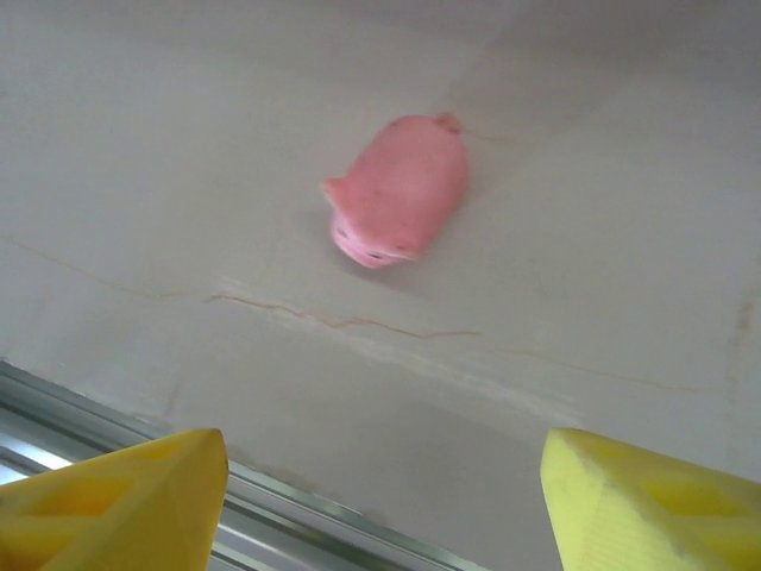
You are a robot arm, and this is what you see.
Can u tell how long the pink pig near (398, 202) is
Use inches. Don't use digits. two inches
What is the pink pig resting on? A pale grey surface
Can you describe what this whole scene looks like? A small pink toy pig sits on a pale grey surface marked with thin brownish lines. Two yellow gripper fingers reach in from the bottom corners, and a silvery metal rail runs along the lower left.
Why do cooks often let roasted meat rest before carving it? Resting helps the meat hold on to its juices when it is cut.
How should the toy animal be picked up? Gently, by the sides of its body
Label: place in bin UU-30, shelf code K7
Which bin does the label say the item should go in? UU-30
